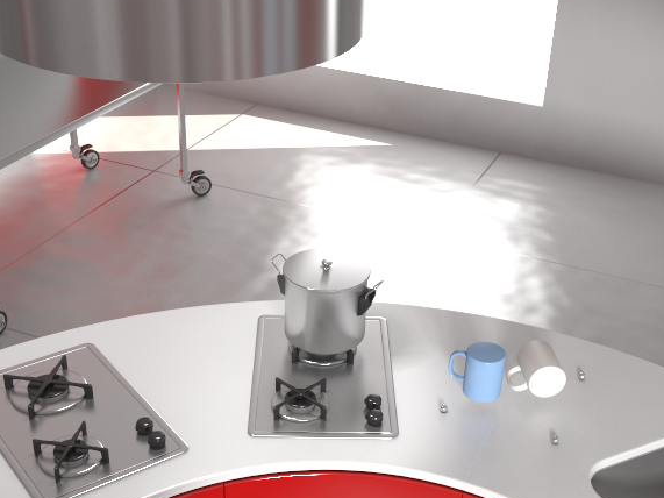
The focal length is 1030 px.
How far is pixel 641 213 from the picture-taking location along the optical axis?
16.5ft

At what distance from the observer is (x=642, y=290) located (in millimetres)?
4358

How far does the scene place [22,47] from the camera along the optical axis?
1564mm

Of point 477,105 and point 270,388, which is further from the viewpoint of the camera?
point 477,105

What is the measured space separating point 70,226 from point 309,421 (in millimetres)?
2918

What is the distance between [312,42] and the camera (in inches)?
62.9

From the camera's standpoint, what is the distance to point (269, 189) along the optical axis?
5.13 m

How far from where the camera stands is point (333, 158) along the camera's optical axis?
5.50 metres

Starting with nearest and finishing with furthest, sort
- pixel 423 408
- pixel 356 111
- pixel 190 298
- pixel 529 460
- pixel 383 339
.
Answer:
pixel 529 460
pixel 423 408
pixel 383 339
pixel 190 298
pixel 356 111

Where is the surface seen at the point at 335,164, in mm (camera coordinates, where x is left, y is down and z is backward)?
(-20, -439, -5427)

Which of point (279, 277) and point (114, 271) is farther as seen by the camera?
point (114, 271)

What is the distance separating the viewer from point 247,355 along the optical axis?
228cm

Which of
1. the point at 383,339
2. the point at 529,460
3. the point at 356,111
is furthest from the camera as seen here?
the point at 356,111

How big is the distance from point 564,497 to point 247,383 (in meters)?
0.70

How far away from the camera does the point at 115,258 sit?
4460 mm

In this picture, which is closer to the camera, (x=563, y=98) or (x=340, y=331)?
(x=340, y=331)

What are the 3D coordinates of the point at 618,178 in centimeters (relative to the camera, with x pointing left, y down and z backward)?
(-150, -37, -539)

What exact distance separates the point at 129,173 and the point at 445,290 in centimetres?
184

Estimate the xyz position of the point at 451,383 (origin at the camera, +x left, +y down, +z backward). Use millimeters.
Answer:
(-258, 289, -2202)

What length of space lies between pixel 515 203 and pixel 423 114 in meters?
0.93

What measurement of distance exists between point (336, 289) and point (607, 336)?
7.16ft

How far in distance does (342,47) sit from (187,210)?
130 inches

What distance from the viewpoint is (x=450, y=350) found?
2.32 m
